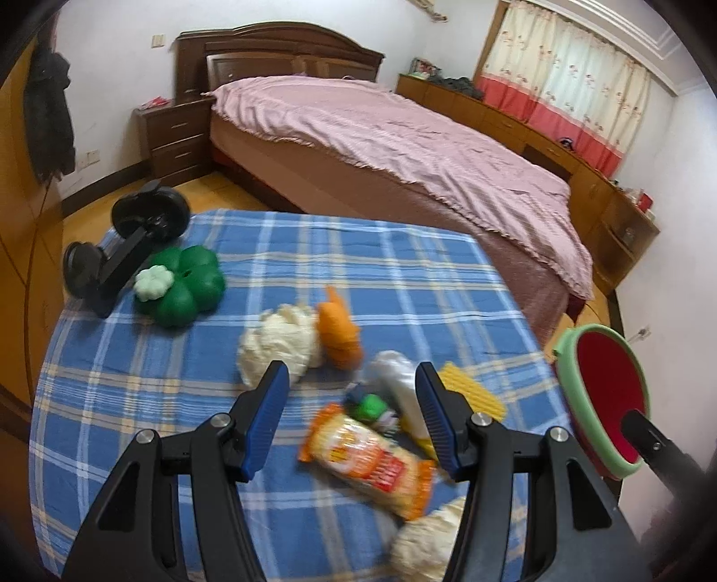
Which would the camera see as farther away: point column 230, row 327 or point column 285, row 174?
That would be point column 285, row 174.

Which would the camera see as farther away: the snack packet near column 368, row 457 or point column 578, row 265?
That would be point column 578, row 265.

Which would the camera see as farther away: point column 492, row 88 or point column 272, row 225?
That would be point column 492, row 88.

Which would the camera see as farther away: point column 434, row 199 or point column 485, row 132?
That would be point column 485, row 132.

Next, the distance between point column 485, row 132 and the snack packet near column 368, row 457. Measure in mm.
Close to 3172 mm.

